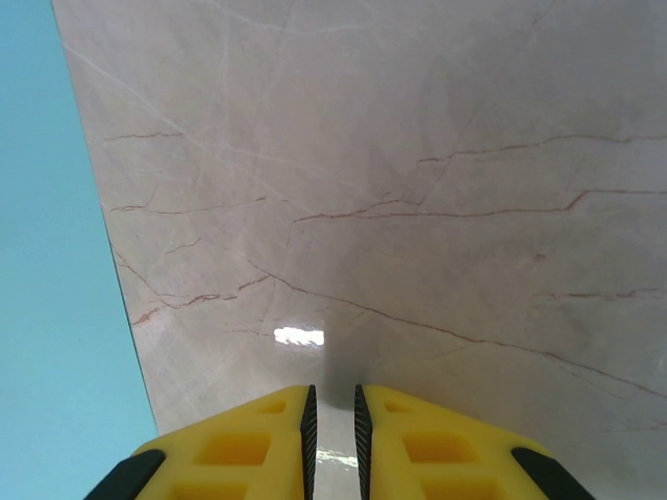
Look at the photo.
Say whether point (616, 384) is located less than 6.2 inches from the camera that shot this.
Yes
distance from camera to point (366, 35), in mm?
Roughly 67 millimetres
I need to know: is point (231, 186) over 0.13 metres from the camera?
No
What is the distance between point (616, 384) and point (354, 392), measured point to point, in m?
Roughly 0.050 metres
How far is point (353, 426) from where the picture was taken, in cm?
Roughly 9.6 centimetres
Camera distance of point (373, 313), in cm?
Roughly 8.4 centimetres
